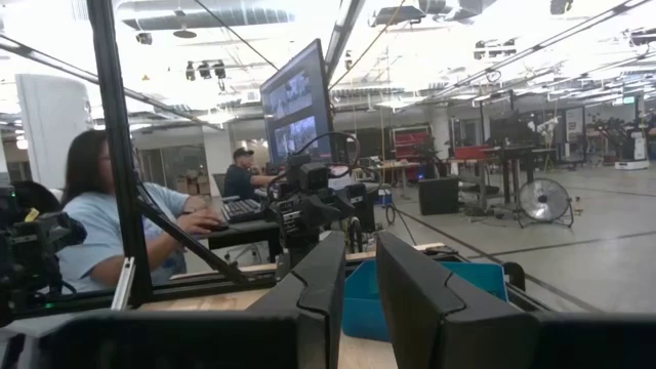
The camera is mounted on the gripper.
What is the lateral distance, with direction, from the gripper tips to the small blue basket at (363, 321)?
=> 1.6in to the right
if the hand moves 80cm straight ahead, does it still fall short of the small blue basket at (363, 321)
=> no
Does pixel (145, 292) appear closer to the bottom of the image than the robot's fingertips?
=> yes
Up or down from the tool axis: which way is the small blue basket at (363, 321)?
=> down
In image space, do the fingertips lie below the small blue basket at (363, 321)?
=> no
